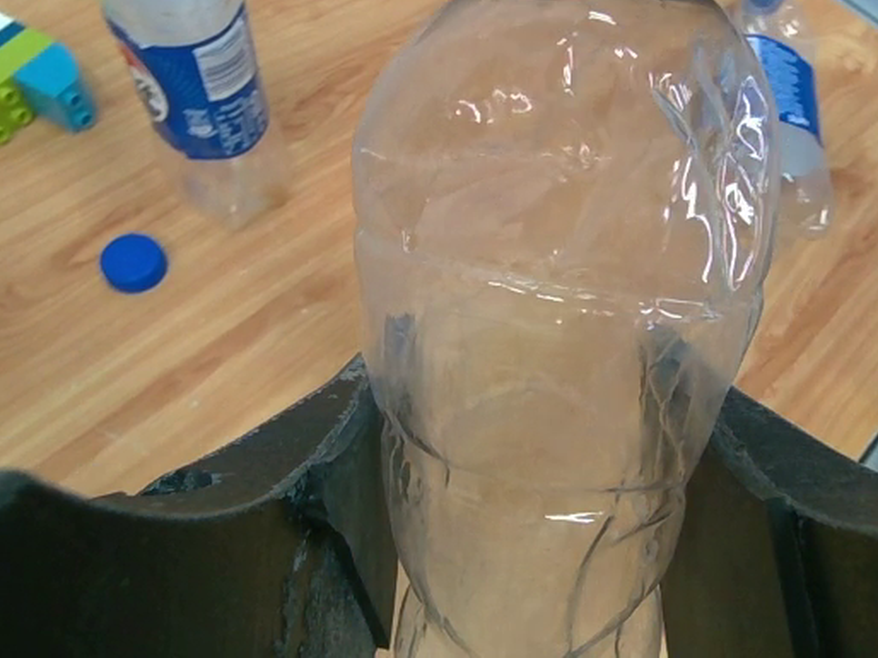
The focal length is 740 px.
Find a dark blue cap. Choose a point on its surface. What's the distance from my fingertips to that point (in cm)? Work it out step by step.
Where the fingertips would meet: pixel (535, 341), depth: about 14.9 cm
Dark blue cap: pixel (134, 260), depth: about 37.3 cm
Forward = object depth - fingertip depth = 37.3 - 14.9 = 22.4 cm
Right of the fingertips: about -20.6 cm
Down from the fingertips: about -1.5 cm
Total distance = sqrt(forward^2 + right^2 + down^2) = sqrt(22.4^2 + (-20.6)^2 + (-1.5)^2) = 30.5 cm
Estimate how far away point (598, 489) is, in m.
0.093
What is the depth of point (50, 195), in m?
0.397
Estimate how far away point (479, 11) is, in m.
0.094
